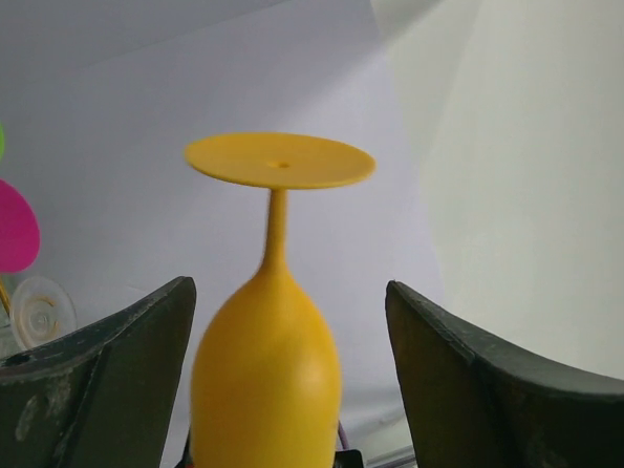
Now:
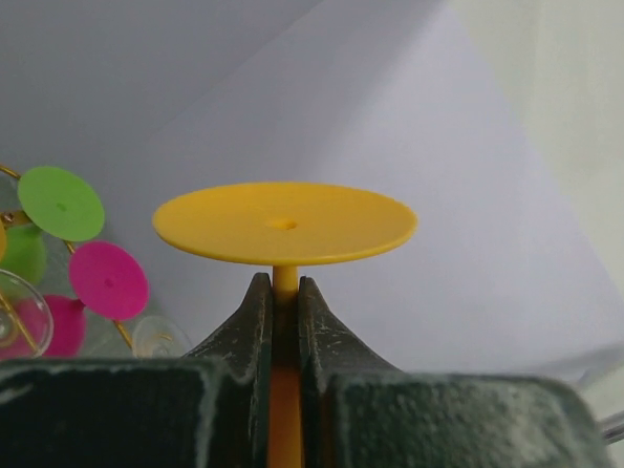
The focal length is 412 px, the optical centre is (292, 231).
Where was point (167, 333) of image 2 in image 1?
[51, 297]
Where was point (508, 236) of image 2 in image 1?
[384, 270]
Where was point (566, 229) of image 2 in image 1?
[430, 275]
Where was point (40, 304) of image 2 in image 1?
out of view
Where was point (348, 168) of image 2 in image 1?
hidden
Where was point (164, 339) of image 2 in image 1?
[46, 303]
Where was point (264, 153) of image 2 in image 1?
[181, 131]
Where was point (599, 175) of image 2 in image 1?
[464, 236]
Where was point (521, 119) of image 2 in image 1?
[419, 171]
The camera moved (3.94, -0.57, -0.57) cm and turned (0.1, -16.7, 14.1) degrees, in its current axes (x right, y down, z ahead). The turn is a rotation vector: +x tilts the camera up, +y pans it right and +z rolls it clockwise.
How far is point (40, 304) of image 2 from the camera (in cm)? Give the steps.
Same point in image 1: out of view, so can't triangulate
Depth by eye ~ 28.3 cm
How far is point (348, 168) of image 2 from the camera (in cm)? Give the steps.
Same point in image 1: hidden, so can't triangulate
Depth by eye ~ 88.9 cm
